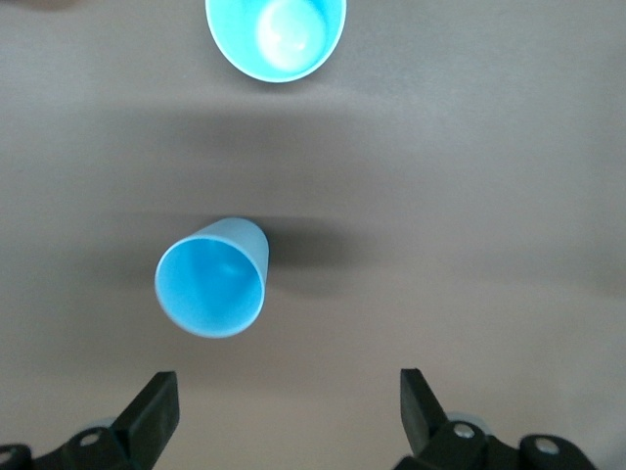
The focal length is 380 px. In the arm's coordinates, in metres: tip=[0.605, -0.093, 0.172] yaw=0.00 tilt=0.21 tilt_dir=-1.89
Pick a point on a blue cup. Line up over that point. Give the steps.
Blue cup: at (211, 274)
Spot straight below the gripper: (314, 241)
Error right in the picture ≈ -0.089 m
Error up in the picture ≈ -0.025 m
Picture right, in the arm's axes = (cos(yaw), sin(yaw)) = (cos(0.00), sin(0.00)) = (1.000, 0.000)
Picture up, in the arm's axes = (-sin(yaw), cos(yaw)) = (0.000, 1.000)
Move = error right × picture right + error up × picture up = -0.089 × (1.000, 0.000) + (-0.025) × (0.000, 1.000) = (-0.089, -0.025) m
Target = tip + move = (0.605, -0.093) + (-0.089, -0.025) = (0.516, -0.118) m
Distance to move = √((-0.089)² + (-0.025)²) = 0.092 m
Lined up before moving (within 0.02 m)? 0.092 ≥ 0.02, so no
